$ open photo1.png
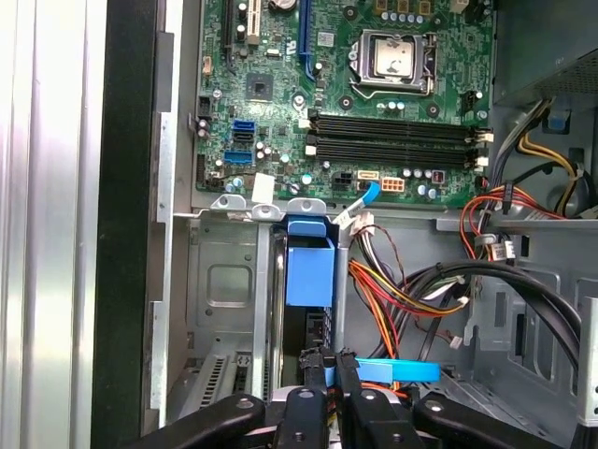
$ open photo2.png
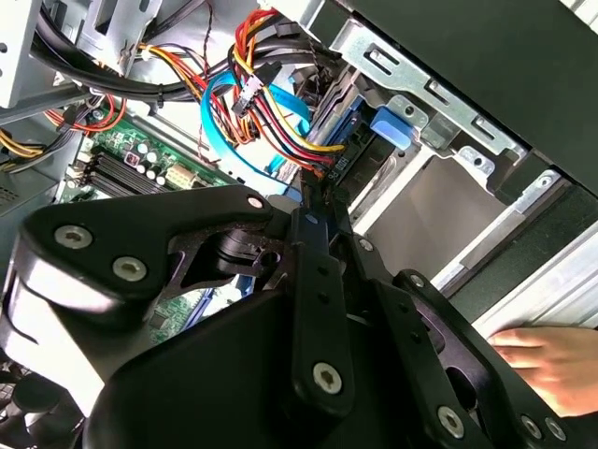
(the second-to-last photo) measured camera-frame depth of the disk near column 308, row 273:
7 in
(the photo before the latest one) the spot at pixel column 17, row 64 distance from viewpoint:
12 in
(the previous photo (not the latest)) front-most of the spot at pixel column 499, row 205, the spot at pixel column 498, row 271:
the spot at pixel column 498, row 271
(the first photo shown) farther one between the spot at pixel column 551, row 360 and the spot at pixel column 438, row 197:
the spot at pixel column 438, row 197
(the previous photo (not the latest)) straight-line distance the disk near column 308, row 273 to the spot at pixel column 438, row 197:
8 in
